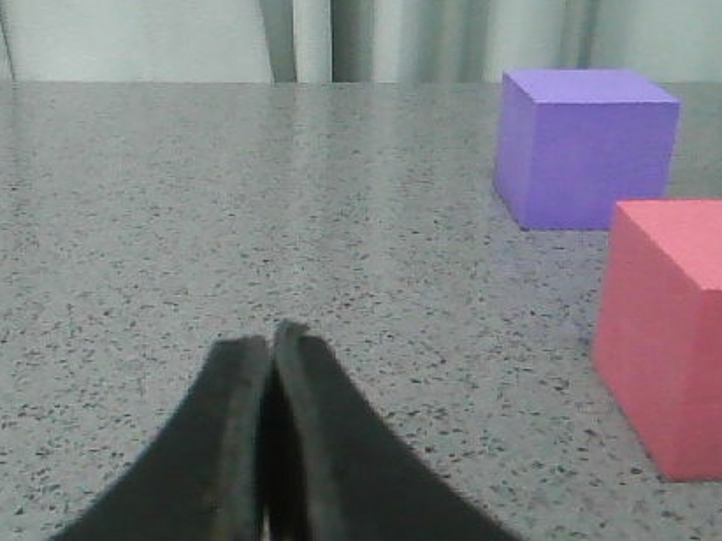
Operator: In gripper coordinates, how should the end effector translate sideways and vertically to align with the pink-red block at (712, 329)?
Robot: Right: 11.5 centimeters, down: 3.7 centimeters
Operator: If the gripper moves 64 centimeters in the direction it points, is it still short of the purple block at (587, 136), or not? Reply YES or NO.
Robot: NO
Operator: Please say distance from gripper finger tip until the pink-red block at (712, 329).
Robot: 15.5 centimeters
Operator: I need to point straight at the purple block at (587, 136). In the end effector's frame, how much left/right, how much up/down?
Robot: Right: 14.2 centimeters, down: 3.4 centimeters
